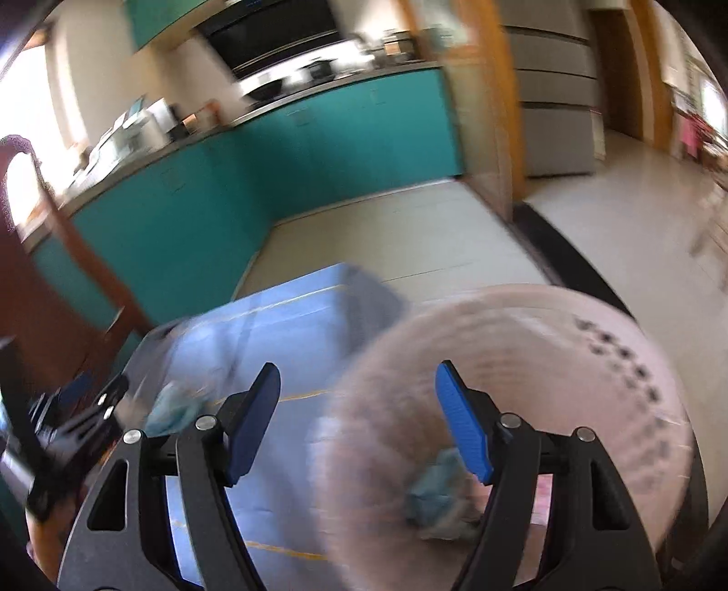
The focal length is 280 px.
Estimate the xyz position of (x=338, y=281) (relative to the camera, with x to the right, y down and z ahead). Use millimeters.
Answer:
(-31, -20, 393)

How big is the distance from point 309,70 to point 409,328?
1907 millimetres

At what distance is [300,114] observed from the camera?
53.76 inches

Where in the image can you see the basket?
(614, 364)

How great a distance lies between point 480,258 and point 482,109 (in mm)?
690

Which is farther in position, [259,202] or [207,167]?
[259,202]

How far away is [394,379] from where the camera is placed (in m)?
0.219

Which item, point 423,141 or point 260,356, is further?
point 423,141

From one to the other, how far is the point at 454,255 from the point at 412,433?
965 mm

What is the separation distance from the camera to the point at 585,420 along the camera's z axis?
195 mm

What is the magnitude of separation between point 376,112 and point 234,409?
170.4cm

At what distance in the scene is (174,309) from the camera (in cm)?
84.1

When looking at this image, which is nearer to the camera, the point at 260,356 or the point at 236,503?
the point at 236,503

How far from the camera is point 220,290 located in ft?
3.760

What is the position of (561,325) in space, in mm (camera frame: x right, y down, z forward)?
(188, 29, 212)

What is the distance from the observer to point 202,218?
1073 mm

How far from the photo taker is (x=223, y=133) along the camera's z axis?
4.187 ft

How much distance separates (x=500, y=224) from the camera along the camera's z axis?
1.174m
